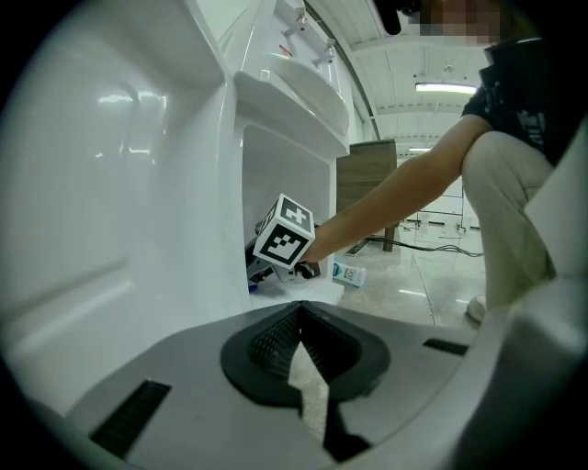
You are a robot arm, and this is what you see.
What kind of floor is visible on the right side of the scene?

A shiny, light-coloured tiled floor

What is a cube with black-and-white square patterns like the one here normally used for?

Its printed markers let a camera track the position and orientation of whatever it is attached to.

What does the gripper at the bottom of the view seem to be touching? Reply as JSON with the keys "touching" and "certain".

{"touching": "a pale, strip-shaped piece of material between the black fingers", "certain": false}

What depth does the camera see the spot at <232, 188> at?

13.6 centimeters

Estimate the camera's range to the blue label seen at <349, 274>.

43.8 centimeters

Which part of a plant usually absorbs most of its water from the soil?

The roots

